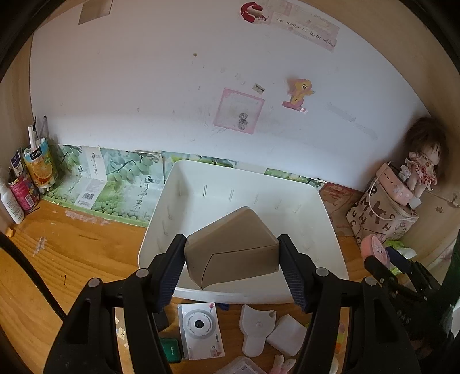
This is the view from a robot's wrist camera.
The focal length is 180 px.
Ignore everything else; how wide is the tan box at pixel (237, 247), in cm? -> About 5.5 centimetres.
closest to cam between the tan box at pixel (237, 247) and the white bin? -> The tan box.
